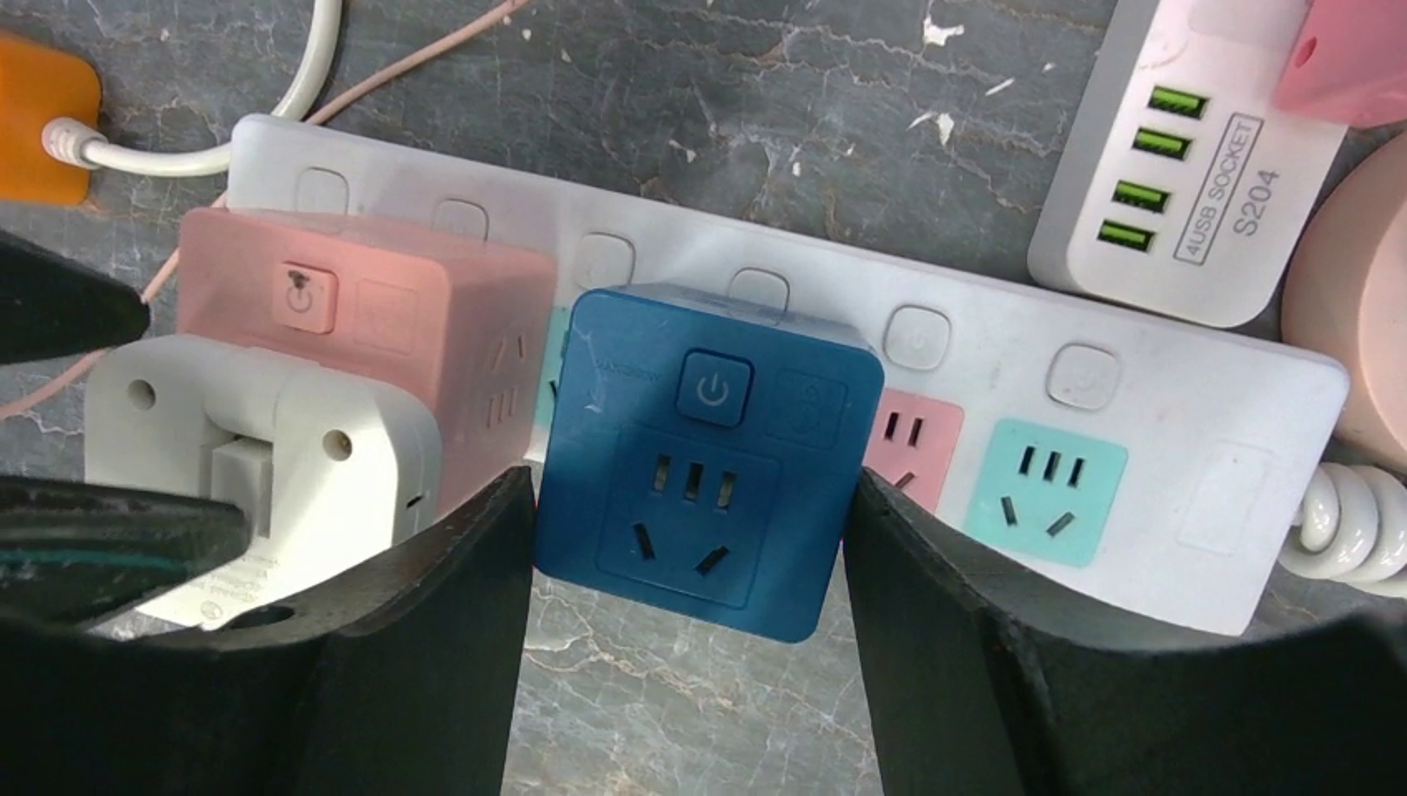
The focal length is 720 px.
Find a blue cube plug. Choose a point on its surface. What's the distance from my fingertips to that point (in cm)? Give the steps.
Where the fingertips would meet: pixel (692, 481), depth ≈ 15.0 cm
Blue cube plug: pixel (720, 390), depth ≈ 13.2 cm
Forward = object depth − fingertip depth = 13.2 − 15.0 = -1.8 cm
Right of the fingertips ≈ 0.5 cm
Down from the fingertips ≈ -1.9 cm
Distance = √(forward² + right² + down²) = √((-1.8)² + 0.5² + (-1.9)²) = 2.7 cm
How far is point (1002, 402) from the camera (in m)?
0.182
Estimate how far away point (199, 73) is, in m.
0.229
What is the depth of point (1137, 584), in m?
0.185
